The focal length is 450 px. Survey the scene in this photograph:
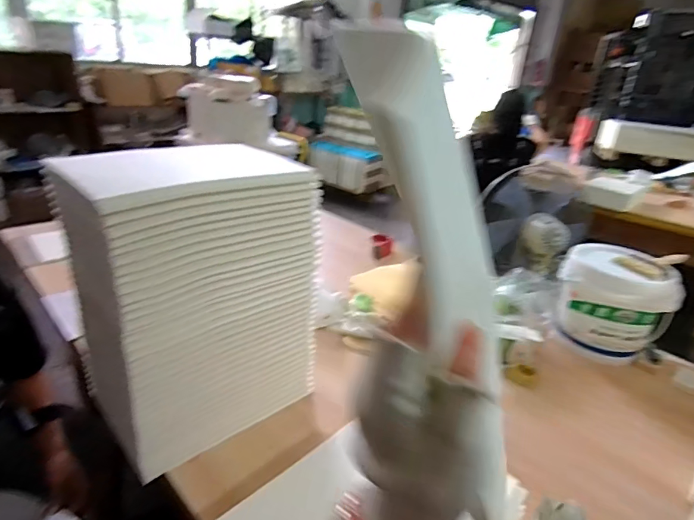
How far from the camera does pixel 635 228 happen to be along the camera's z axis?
2191mm

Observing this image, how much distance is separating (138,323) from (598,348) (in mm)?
1118

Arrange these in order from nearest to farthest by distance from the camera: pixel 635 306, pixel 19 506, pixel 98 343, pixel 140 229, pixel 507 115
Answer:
pixel 140 229 < pixel 98 343 < pixel 635 306 < pixel 19 506 < pixel 507 115

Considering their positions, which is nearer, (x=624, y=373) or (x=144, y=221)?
(x=144, y=221)

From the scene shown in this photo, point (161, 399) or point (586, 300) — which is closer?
point (161, 399)

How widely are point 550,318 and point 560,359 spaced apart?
0.120 meters

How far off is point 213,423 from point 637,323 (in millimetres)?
1014

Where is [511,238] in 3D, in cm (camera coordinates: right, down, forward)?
(58.1, -7.5, 159.4)

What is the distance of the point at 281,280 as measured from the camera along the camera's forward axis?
2.660ft

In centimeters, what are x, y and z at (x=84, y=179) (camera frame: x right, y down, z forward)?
(-45.6, -14.0, 77.6)

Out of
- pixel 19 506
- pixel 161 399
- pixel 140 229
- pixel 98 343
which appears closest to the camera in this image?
pixel 140 229

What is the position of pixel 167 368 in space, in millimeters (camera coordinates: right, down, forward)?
(-289, 175, 719)

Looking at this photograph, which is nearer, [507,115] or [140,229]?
[140,229]

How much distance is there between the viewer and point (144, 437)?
0.720m

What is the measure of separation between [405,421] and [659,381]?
1.208m

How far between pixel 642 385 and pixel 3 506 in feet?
6.590

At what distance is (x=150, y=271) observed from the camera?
0.648 m

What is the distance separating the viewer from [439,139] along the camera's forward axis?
0.749ft

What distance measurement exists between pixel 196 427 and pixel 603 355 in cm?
102.3

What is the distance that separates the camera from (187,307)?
712 mm

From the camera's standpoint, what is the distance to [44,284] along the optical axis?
1.377 meters

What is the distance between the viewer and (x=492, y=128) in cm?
244.0

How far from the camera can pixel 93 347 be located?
87.6 cm
